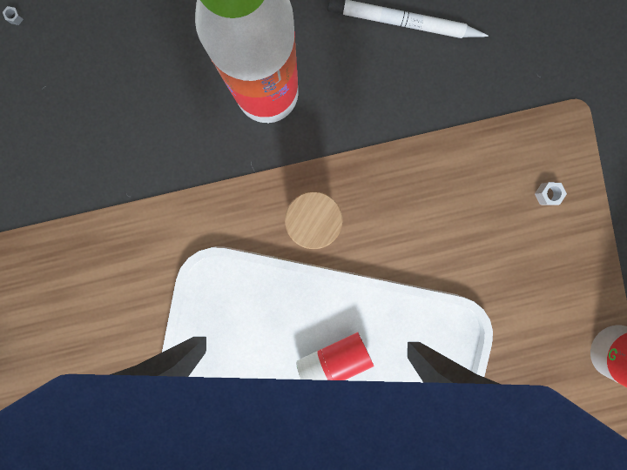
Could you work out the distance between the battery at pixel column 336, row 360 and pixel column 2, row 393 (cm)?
25.5 centimetres

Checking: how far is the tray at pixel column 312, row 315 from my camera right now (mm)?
262 millimetres

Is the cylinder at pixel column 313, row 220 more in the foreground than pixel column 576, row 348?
yes

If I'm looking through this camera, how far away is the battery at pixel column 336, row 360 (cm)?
23.9 centimetres

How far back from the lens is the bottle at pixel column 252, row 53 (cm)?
15.8 centimetres

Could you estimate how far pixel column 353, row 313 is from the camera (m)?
0.263 metres

